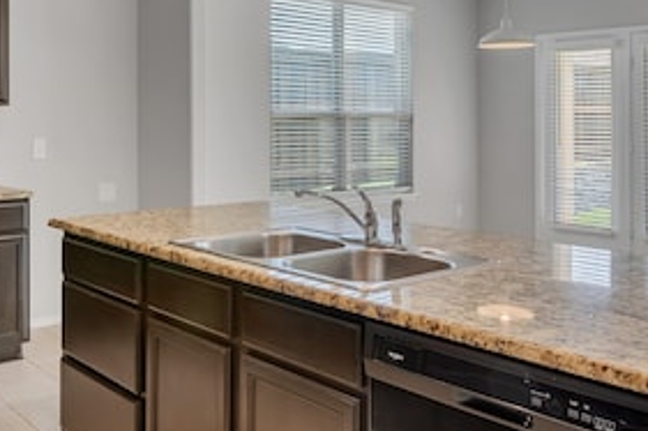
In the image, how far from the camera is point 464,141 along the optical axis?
766cm

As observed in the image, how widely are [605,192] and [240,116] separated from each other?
3.44 m

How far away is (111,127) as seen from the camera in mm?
4860

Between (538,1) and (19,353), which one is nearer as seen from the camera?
(19,353)

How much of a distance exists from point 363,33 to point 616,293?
486 centimetres

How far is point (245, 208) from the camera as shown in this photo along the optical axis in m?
3.40

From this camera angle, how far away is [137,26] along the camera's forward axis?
4.87 m

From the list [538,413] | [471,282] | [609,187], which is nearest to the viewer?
[538,413]

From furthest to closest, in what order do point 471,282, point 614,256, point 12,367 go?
point 12,367 → point 614,256 → point 471,282

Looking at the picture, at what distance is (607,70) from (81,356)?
5.49m

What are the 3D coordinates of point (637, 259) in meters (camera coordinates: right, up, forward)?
(0.91, -0.11, 2.36)

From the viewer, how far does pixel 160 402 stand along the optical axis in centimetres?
252

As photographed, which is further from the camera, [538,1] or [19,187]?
[538,1]

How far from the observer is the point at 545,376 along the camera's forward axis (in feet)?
5.02

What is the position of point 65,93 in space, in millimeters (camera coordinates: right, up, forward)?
(-1616, 762, 4600)

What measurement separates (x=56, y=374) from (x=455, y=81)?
4.90m

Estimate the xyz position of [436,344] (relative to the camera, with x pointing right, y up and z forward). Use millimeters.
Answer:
(234, -265, 1704)

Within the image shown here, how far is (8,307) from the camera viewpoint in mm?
4031

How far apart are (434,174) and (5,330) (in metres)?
4.37

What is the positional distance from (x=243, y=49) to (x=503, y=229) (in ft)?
11.8

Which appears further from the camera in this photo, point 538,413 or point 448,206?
point 448,206

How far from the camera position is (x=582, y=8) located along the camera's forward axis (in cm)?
688

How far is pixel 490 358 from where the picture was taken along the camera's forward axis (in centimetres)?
161
